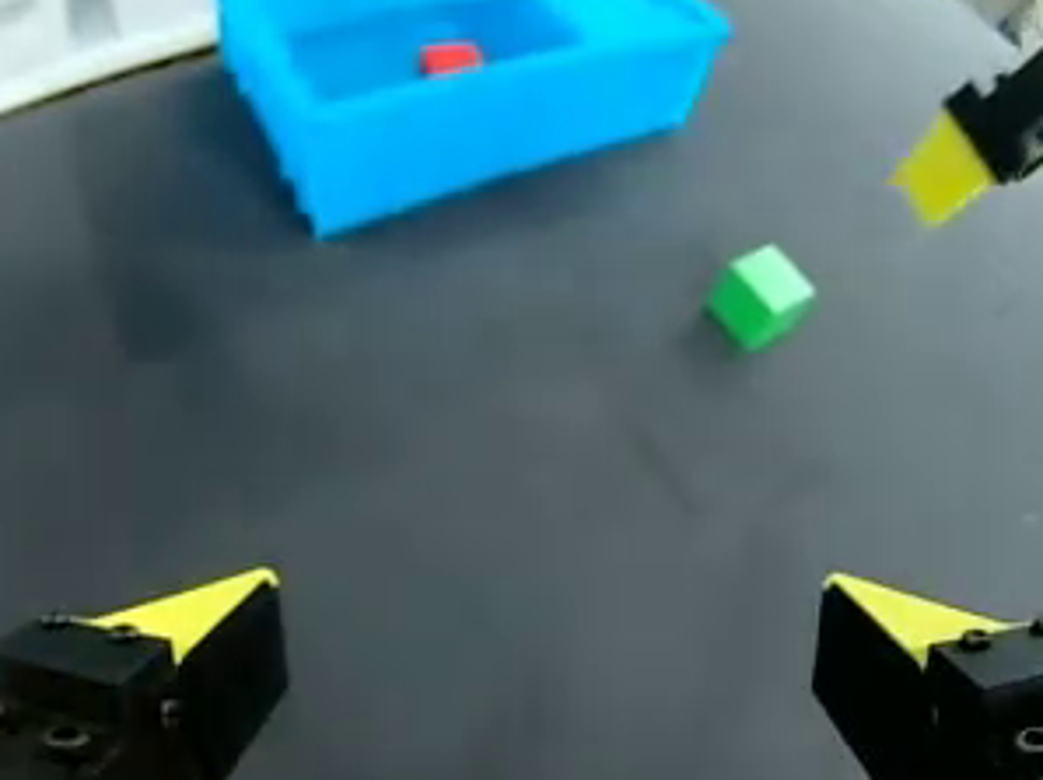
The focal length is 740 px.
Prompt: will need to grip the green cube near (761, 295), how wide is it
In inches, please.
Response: roughly 1.7 inches

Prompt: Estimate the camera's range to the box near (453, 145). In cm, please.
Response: roughly 31.2 centimeters

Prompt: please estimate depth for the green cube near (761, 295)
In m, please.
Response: roughly 0.303 meters

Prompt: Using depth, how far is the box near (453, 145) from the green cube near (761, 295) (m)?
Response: roughly 0.146 meters

